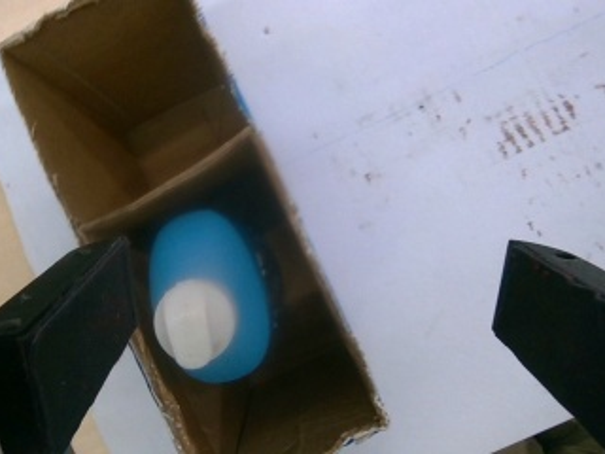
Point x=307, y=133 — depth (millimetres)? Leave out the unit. 352
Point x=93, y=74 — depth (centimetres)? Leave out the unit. 26
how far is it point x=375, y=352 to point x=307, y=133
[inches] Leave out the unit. 8
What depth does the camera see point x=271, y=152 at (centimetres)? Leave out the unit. 35
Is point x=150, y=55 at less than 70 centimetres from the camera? Yes
